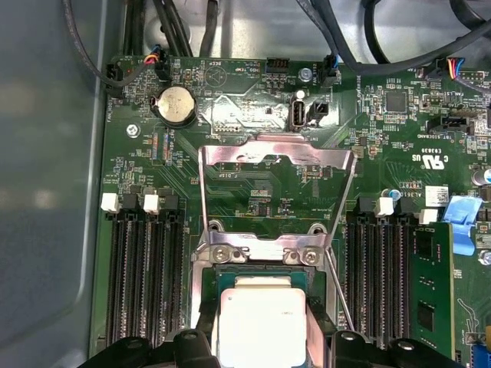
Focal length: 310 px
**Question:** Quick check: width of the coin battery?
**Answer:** 2.1 cm

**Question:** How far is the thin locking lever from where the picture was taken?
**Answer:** 15.8 cm

